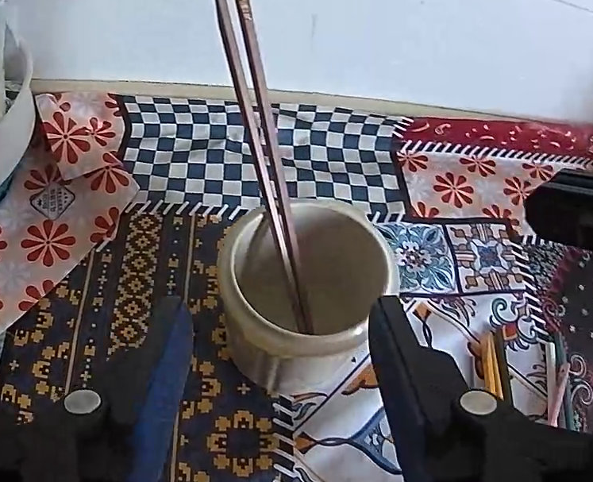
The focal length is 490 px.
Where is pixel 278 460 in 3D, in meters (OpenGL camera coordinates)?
(-0.010, -0.130, -0.268)

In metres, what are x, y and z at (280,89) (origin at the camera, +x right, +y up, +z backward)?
(-0.013, 0.126, -0.392)

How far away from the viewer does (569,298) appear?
0.362 meters

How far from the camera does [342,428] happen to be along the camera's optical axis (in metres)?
0.286

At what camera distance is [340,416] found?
0.953ft

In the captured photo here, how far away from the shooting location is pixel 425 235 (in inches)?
15.03

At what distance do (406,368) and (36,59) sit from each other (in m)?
0.393

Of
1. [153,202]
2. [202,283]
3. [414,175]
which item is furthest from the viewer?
[414,175]

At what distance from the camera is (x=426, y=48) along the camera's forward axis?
361 mm

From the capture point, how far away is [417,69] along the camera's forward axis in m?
0.379

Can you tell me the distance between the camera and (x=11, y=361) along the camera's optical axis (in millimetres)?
275

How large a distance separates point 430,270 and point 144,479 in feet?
1.024

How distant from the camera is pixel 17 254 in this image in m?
0.311

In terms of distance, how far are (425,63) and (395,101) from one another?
4.6cm

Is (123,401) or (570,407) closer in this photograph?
(123,401)

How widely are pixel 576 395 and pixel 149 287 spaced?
32.3 centimetres

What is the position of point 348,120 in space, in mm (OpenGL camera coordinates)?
(44, 100, -398)

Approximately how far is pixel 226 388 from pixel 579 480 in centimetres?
24.9

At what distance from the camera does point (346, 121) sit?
0.401 m

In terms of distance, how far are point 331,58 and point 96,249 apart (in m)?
0.233

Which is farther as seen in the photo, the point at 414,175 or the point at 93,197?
the point at 414,175

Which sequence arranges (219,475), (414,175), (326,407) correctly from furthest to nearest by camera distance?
(414,175), (326,407), (219,475)

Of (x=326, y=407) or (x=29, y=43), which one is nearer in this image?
(x=326, y=407)
